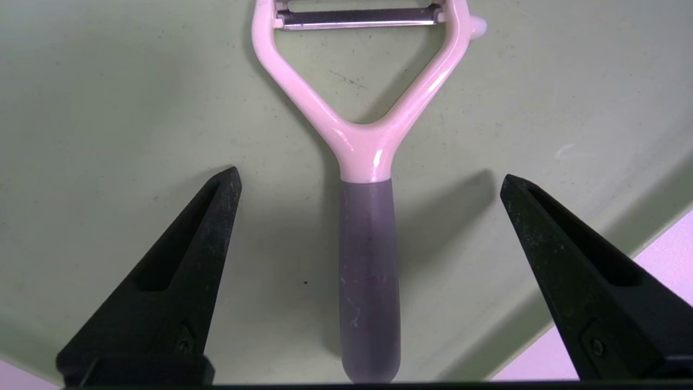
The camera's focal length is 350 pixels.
[request] Tell me the distance between the camera and the point at 347,169. Give it in centimeters. No need to be exact. Spell it out.
[reply] Eleven centimetres.
[request] What's the z-distance of the peeler at 368,162 from the camera? Give it in centimeters. No need to be exact. Spell it out.
[reply] Eleven centimetres.
[request] The point at 636,108 is how far from the camera? Give it in centimeters. No need to be exact. Spell it out.
[reply] Thirteen centimetres.
